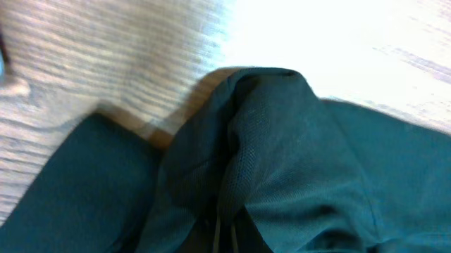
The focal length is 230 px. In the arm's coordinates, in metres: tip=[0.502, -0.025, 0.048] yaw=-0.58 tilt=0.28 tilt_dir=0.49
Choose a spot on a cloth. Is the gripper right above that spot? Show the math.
Cloth: at (296, 161)
Going straight down, the gripper lands at: (213, 162)
Error right in the image: about 0.051 m
Error up in the image: about 0.002 m
Image right, in the arm's axes = (cos(yaw), sin(yaw)) = (cos(-0.58), sin(-0.58)) = (0.836, -0.548)
Image up, in the arm's axes = (-sin(yaw), cos(yaw)) = (0.548, 0.836)
Move = error right * image right + error up * image up = 0.051 * (0.836, -0.548) + 0.002 * (0.548, 0.836) = (0.044, -0.026) m
Target = tip + move = (0.502, -0.025) + (0.044, -0.026) = (0.546, -0.051) m
Distance to move = sqrt(0.044^2 + (-0.026)^2) = 0.051 m
Lined up (within 0.02 m)? 0.051 >= 0.02, so no
